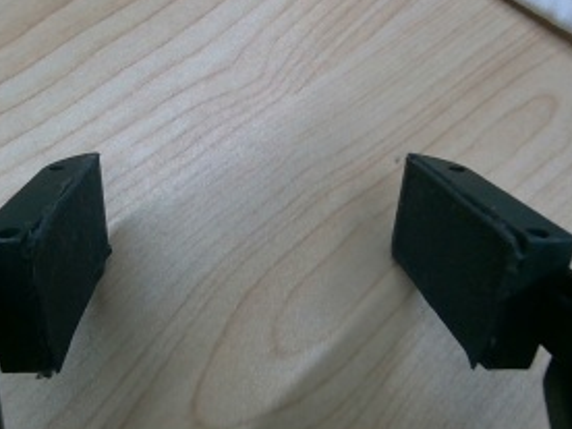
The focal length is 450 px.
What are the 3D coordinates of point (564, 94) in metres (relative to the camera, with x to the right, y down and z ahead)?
(0.077, -0.034, 0.135)

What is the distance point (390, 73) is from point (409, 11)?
0.026 meters

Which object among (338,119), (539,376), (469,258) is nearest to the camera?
(469,258)

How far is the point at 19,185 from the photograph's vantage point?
102mm

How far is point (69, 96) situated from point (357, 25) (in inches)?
3.39

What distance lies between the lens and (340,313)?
10.1 centimetres

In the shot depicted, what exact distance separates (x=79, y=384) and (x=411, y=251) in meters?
0.072

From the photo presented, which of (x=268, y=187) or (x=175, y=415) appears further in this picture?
(x=268, y=187)

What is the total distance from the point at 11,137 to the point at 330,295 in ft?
0.290

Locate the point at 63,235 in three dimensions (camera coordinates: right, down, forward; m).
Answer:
(-0.037, 0.004, 0.071)

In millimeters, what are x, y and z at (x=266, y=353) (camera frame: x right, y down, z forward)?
(-4, 29, 95)

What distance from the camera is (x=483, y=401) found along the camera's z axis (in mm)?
98

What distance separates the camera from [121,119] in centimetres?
11.3

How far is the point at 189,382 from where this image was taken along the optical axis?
91mm

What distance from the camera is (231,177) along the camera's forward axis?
0.111 meters

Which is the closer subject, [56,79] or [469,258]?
[469,258]

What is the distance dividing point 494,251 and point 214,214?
60 mm

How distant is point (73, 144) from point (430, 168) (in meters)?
0.084

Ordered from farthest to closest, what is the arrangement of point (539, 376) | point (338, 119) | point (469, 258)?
point (338, 119) > point (539, 376) > point (469, 258)

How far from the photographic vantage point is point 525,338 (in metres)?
0.071

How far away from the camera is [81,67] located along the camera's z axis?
0.387 feet

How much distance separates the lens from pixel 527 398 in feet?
0.325
